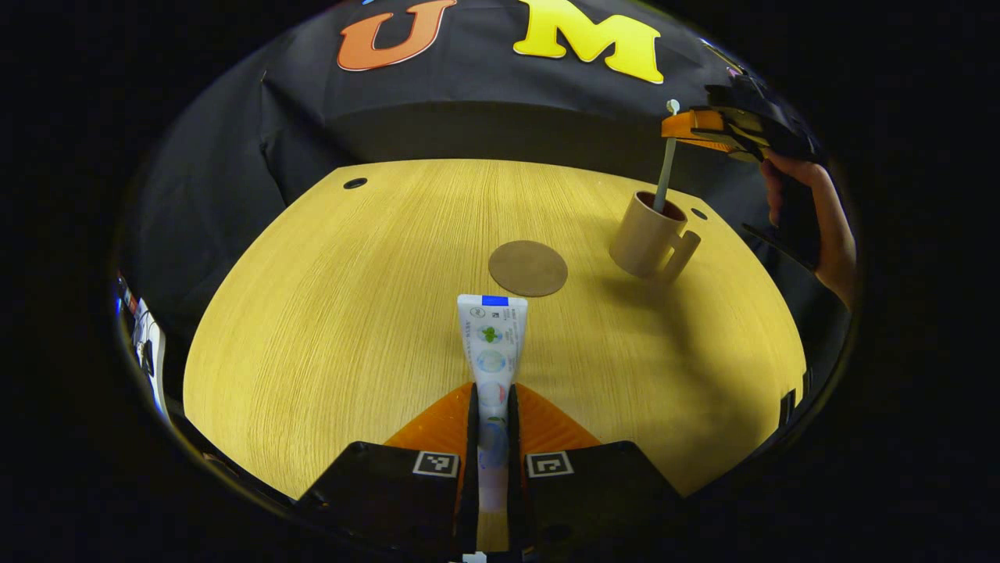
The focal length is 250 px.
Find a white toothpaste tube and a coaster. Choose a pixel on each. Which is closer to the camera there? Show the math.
White toothpaste tube: at (491, 315), depth ≈ 14.1 cm
Coaster: at (529, 270), depth ≈ 27.0 cm
Depths: 14.1 < 27.0
Answer: white toothpaste tube
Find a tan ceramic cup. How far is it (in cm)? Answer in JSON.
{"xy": [651, 229], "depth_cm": 22.9}
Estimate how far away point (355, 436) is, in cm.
14.0
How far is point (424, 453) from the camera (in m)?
0.07
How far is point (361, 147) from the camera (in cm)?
42.9
